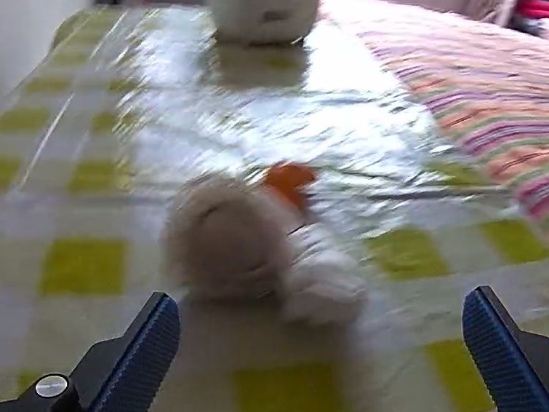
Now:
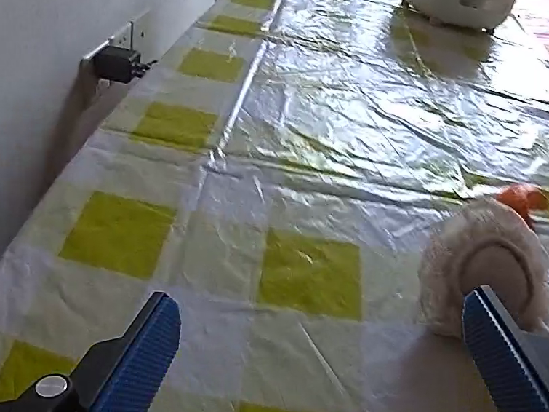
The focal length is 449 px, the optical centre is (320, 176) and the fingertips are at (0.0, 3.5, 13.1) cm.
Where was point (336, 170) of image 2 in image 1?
[119, 184]
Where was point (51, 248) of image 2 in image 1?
out of view
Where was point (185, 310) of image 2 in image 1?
out of view
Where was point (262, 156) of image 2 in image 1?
[55, 184]
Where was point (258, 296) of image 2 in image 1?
[39, 289]
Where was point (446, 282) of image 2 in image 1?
[178, 252]
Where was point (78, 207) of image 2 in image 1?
out of view
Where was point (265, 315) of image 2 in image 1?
[43, 303]
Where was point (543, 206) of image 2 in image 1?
[315, 177]
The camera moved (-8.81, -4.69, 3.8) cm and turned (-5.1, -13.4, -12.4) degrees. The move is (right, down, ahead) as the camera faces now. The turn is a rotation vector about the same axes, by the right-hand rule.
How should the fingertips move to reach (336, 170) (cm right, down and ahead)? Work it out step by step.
Same point in image 1: (119, 184)
Lens distortion: too large to triangulate
Estimated depth ≈ 32.2 cm
Right of the camera = (x - centre x) * depth / focal length = (336 - 320) * 32.2 / 449 = 1.1 cm
Down from the camera = (y - centre y) * depth / focal length = (170 - 176) * 32.2 / 449 = -0.4 cm
Offset = (right, down, depth) - fingertips = (1.1, -0.4, 32.2) - (0.0, 3.5, 13.1) = (1.1, -3.9, 19.1) cm
Would the fingertips close on that exact spot? no
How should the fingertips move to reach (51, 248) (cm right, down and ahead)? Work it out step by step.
Same point in image 1: out of view, so can't triangulate
Estimated depth ≈ 21.0 cm
Right of the camera ≈ -14.6 cm
Down from the camera ≈ 3.9 cm
Offset = (right, down, depth) - fingertips = (-14.6, 3.9, 21.0) - (0.0, 3.5, 13.1) = (-14.6, 0.4, 7.9) cm
Would the fingertips close on that exact spot? no
